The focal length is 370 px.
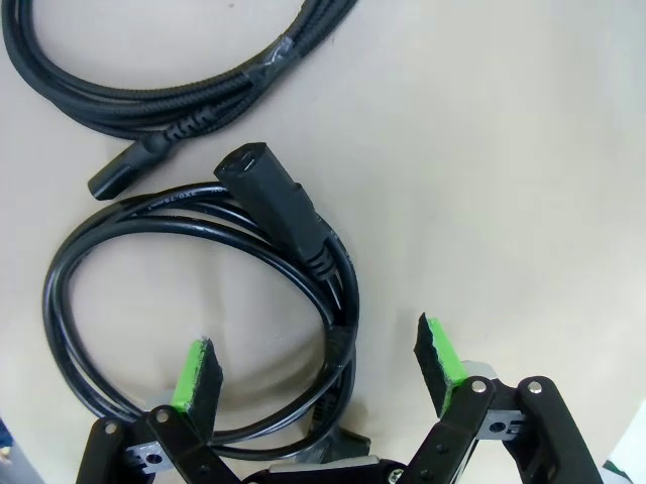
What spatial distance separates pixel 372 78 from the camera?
13.3 cm

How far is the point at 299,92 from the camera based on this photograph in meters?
0.133

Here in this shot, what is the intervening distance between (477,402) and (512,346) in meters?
0.121

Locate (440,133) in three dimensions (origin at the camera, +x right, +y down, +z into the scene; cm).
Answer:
(4.8, -4.8, 14.3)

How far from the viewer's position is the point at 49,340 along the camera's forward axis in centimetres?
14.8

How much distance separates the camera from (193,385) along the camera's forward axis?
0.356 ft

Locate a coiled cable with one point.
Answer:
(342,314)

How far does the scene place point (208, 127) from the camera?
12.8cm

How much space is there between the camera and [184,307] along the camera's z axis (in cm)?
16.0

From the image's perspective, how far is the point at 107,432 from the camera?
0.083m

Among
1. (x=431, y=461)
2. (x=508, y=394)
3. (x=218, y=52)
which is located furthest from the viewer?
(x=218, y=52)

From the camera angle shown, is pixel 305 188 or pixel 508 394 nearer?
pixel 508 394

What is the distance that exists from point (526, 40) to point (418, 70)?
0.058 m

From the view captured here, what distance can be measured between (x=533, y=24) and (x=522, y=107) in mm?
42

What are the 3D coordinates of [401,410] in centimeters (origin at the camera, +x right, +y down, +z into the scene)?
(4.5, 9.6, 19.7)

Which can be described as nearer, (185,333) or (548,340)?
(185,333)

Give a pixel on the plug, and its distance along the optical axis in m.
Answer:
(288, 216), 0.121 m

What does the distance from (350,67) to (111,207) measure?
113 mm

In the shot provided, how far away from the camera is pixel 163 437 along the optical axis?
3.27 inches
